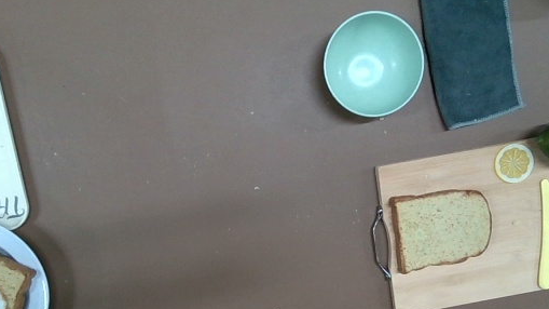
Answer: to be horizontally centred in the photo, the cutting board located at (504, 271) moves left.
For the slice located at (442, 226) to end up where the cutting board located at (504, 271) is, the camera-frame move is 0.104 meters to the right, 0.072 meters down and 0.017 meters forward.
